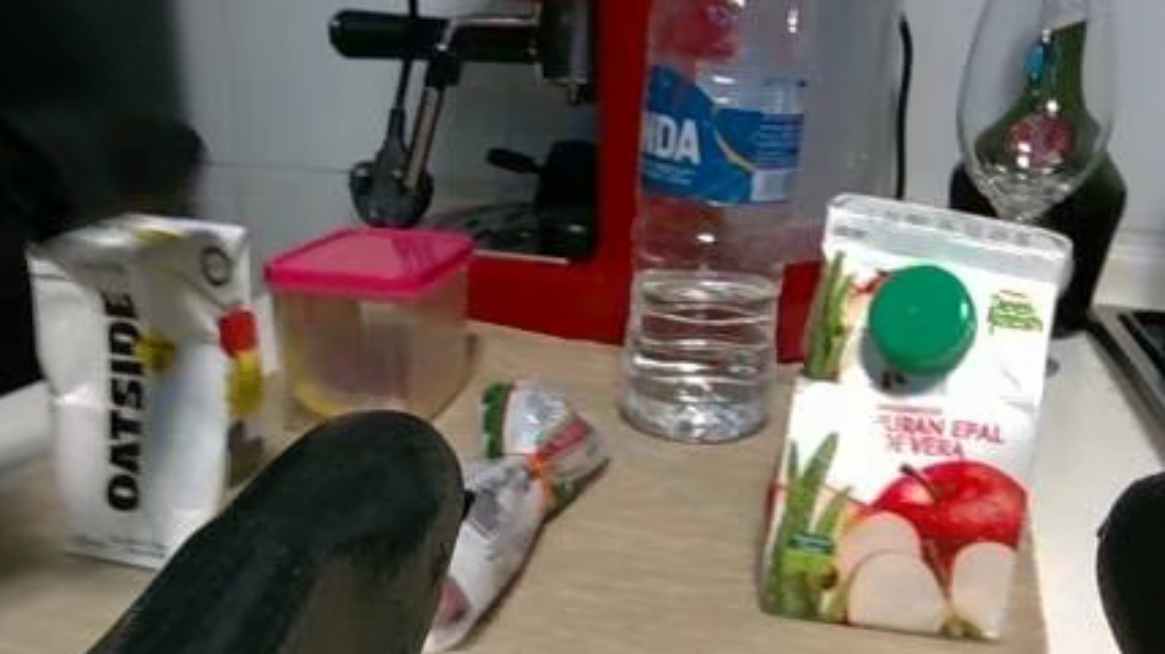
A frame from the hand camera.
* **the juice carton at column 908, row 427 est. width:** 6.5 centimeters
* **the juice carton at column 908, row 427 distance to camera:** 29.5 centimeters
